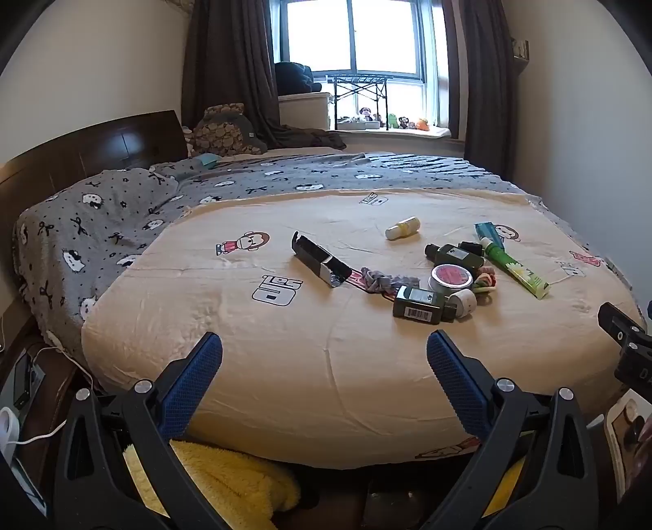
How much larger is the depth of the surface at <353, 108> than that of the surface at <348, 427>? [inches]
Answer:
74.3
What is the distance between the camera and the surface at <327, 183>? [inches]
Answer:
32.4
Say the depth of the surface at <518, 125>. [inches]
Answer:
51.3
